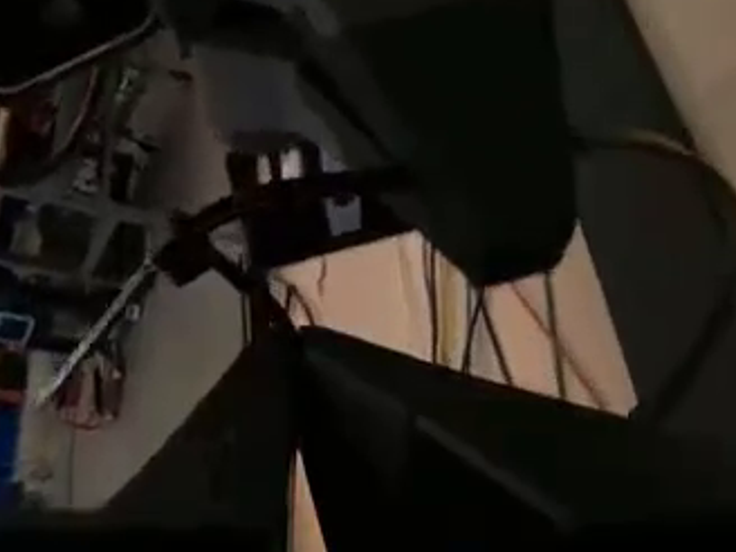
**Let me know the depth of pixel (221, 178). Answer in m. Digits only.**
3.07

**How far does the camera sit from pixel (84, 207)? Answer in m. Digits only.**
3.38

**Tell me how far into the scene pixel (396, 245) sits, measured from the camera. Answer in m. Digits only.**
0.45

